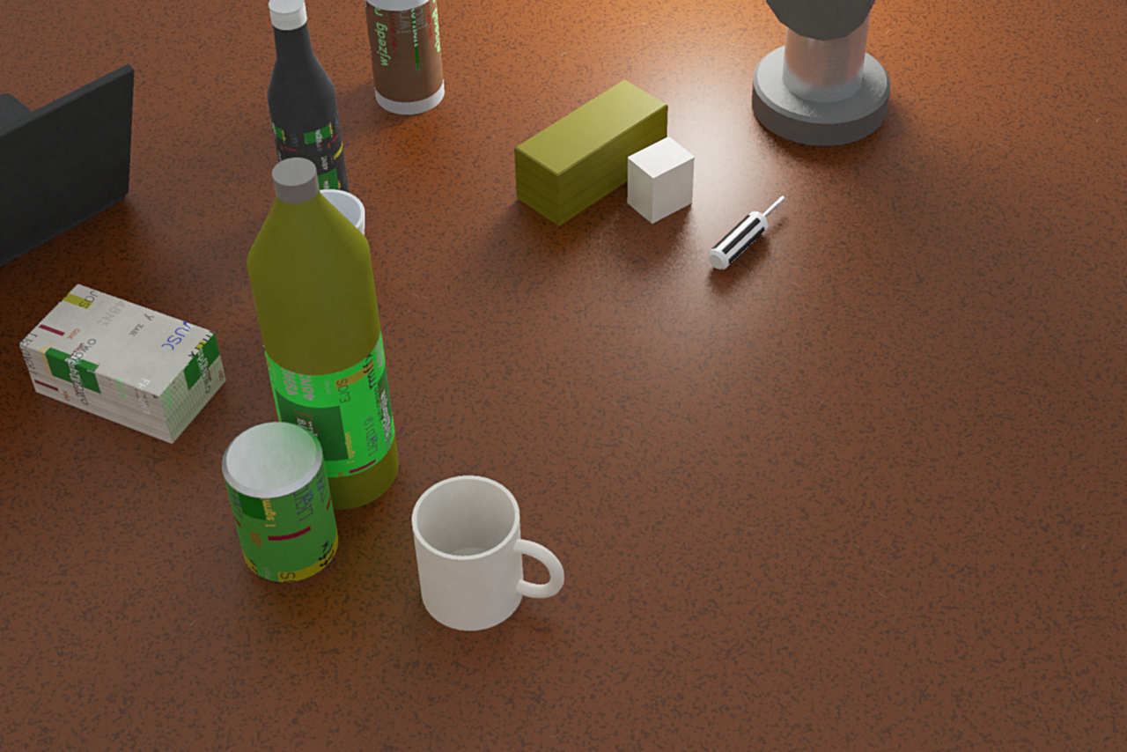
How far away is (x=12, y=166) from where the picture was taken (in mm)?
1444

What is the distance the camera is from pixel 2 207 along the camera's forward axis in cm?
148.5

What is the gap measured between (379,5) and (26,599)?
0.66 metres

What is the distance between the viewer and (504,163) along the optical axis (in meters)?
1.66

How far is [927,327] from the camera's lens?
1491mm

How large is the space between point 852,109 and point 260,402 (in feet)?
2.09

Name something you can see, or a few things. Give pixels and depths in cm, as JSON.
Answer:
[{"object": "screwdriver", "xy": [740, 238], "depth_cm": 154.3}]

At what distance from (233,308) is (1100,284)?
77.4cm

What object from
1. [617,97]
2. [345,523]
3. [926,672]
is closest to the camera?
[926,672]

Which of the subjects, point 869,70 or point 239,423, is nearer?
point 239,423

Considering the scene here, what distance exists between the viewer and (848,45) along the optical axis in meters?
1.61

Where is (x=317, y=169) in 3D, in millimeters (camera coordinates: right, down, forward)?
(-222, -186, 1541)

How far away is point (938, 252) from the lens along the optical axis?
1.56m

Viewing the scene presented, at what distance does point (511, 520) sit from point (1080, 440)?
48.2 centimetres

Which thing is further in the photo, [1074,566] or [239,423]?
[239,423]

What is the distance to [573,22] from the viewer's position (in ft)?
5.96

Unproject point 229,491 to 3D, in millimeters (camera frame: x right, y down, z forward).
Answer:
(-246, 85, 1255)

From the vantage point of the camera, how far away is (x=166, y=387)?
137.7cm
